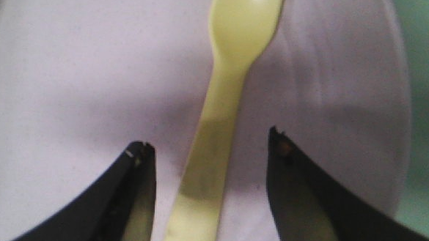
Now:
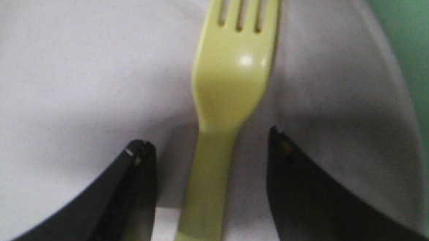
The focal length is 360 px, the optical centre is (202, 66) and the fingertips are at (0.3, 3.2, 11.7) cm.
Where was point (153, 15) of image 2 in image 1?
out of view
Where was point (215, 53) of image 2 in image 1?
out of view
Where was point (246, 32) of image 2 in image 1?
out of view
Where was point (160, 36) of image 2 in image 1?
out of view
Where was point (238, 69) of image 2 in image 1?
[250, 12]
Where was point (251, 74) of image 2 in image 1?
[263, 16]
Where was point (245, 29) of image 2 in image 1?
out of view
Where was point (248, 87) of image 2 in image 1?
[260, 28]
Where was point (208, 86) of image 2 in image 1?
[223, 26]
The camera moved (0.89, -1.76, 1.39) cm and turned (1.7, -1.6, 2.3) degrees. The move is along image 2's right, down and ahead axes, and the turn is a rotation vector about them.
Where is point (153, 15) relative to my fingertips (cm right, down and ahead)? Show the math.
In image 1: out of view, so can't triangulate
Depth by eye ≈ 12.4 cm
Right of the camera = (x - centre x) * depth / focal length = (153 - 202) * 12.4 / 360 = -1.7 cm
Down from the camera = (y - centre y) * depth / focal length = (15 - 66) * 12.4 / 360 = -1.8 cm
From the fingertips = (right, down, depth) - fingertips = (-1.7, -1.8, 12.4) - (0.3, 3.2, 11.7) = (-2.0, -5.0, 0.7) cm
Would the fingertips close on that exact spot? no
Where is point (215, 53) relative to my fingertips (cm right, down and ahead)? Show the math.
In image 1: out of view, so can't triangulate
Depth by eye ≈ 11.6 cm
Right of the camera = (x - centre x) * depth / focal length = (215 - 202) * 11.6 / 360 = 0.4 cm
Down from the camera = (y - centre y) * depth / focal length = (53 - 66) * 11.6 / 360 = -0.4 cm
From the fingertips = (right, down, depth) - fingertips = (0.4, -0.4, 11.6) - (0.3, 3.2, 11.7) = (0.1, -3.6, -0.1) cm
Would the fingertips close on that exact spot? no
